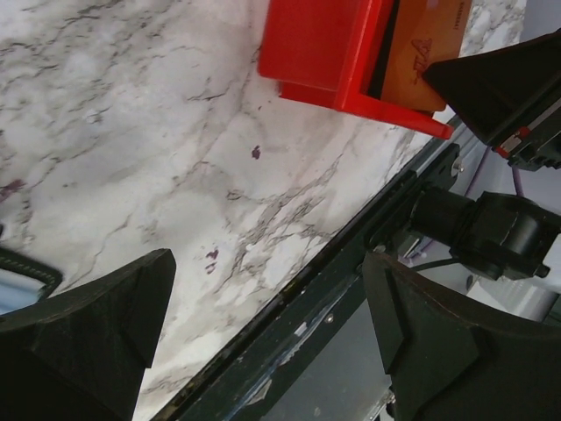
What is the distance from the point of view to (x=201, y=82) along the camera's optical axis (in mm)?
192

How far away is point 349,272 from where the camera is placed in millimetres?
403

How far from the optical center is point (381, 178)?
0.37m

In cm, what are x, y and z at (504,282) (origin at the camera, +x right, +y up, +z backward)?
(59.1, -18.2, -91.0)

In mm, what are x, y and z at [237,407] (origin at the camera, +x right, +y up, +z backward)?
(-47, -199, -352)

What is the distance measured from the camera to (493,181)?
63.6 centimetres

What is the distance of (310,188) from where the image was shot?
0.971 feet

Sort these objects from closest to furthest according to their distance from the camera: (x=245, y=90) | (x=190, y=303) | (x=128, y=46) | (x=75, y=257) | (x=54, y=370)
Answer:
(x=54, y=370) < (x=128, y=46) < (x=75, y=257) < (x=245, y=90) < (x=190, y=303)

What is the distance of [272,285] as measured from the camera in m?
0.31

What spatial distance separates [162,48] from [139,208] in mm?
87

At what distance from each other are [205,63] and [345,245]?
244mm

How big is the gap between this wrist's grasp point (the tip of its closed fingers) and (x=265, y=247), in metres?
0.14

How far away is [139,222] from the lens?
20.1 centimetres

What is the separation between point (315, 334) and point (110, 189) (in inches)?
11.74

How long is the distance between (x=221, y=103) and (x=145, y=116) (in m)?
0.05

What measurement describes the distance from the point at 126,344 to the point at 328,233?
0.841 ft

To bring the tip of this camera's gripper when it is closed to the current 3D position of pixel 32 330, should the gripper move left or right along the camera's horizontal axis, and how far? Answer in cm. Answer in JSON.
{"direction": "left", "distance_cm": 4.2}

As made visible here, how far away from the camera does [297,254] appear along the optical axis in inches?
12.65

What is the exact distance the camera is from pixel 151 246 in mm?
212

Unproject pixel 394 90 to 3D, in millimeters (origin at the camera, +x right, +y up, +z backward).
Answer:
(82, 92, -254)

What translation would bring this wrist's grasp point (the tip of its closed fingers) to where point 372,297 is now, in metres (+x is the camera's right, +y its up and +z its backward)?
(0.043, -0.015, 0.009)

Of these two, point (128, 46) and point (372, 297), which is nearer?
point (372, 297)

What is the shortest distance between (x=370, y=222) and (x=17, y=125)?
1.075ft

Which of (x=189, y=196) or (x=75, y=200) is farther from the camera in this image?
(x=189, y=196)

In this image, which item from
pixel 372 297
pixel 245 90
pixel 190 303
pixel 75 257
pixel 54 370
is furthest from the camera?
pixel 190 303

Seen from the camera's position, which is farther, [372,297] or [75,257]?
[75,257]

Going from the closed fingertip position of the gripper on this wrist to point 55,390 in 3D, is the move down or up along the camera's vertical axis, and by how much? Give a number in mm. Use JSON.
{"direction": "down", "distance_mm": 18}
